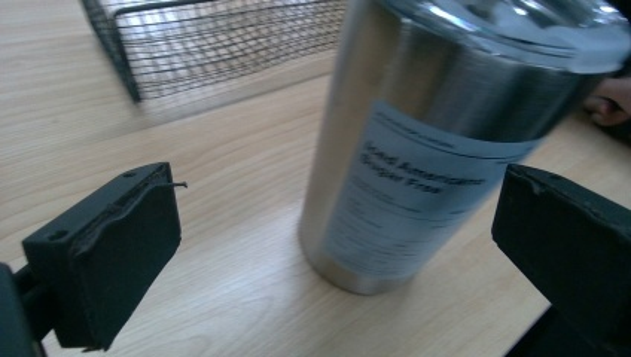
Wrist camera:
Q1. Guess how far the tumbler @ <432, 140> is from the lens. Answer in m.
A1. I'd say 0.105 meters.

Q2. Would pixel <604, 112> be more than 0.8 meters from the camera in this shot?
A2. No

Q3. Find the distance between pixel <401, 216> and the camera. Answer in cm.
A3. Estimated at 13.5 centimeters.

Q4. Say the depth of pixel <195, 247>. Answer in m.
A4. About 0.204 meters.

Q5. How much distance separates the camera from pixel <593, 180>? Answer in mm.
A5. About 295 millimeters.

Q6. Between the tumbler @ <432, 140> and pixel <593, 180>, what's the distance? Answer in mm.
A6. Roughly 290 millimeters in a straight line.

